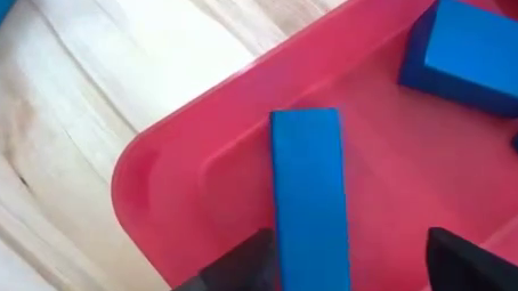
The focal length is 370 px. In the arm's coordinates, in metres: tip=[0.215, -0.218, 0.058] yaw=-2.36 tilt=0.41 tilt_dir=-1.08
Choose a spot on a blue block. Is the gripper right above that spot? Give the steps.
Blue block: at (483, 61)
Spot straight below the gripper: (328, 232)
Error right in the picture: about 0.061 m
Error up in the picture: about 0.068 m
Picture right, in the arm's axes = (cos(yaw), sin(yaw)) = (cos(-2.36), sin(-2.36)) = (-0.710, -0.704)
Picture up, in the arm's axes = (-sin(yaw), cos(yaw)) = (0.704, -0.710)
Move = error right * picture right + error up * picture up = 0.061 * (-0.710, -0.704) + 0.068 * (0.704, -0.710) = (0.005, -0.091) m
New position = tip + move = (0.215, -0.218) + (0.005, -0.091) = (0.220, -0.309) m
Length of the move = sqrt(0.005^2 + (-0.091)^2) = 0.091 m
Lined up (within 0.02 m)? 0.091 >= 0.02, so no
